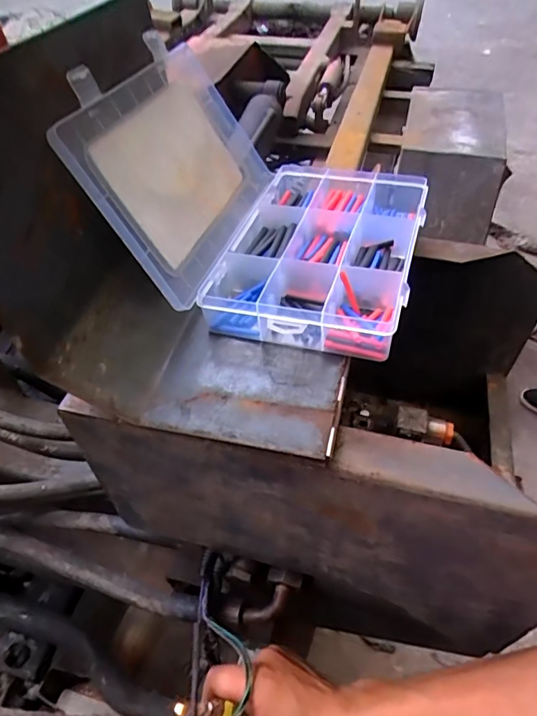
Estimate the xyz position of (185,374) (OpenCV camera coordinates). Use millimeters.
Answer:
(-55, 11, 319)

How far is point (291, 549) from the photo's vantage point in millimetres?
384

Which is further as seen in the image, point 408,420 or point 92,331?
point 408,420

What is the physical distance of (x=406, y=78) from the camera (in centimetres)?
168.5

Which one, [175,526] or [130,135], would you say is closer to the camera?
[130,135]

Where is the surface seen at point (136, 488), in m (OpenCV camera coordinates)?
(-0.102, 0.101, 0.372)

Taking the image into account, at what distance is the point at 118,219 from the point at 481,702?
0.41 meters

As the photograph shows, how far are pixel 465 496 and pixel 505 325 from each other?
27.9 cm

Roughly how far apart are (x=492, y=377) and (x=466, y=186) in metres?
0.90

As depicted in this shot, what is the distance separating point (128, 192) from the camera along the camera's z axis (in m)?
0.32

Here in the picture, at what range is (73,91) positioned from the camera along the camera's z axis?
27.8 cm

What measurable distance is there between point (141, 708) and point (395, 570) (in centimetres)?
54.9

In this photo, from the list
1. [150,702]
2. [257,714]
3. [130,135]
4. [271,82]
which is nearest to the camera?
[130,135]

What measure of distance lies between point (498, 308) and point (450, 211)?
956 millimetres

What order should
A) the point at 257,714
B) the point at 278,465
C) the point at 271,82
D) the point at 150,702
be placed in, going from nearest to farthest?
the point at 278,465 < the point at 257,714 < the point at 150,702 < the point at 271,82

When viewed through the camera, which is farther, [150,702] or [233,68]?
[233,68]

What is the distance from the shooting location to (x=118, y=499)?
0.40 metres

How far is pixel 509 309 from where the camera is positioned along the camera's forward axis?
1.526 feet

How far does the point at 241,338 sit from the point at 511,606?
0.27 m

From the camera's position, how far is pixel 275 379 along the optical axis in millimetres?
310

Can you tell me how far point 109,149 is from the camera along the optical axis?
30.8cm

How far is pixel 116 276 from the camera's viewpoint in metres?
0.33

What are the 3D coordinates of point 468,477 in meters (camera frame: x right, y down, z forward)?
(0.114, 0.068, 0.272)
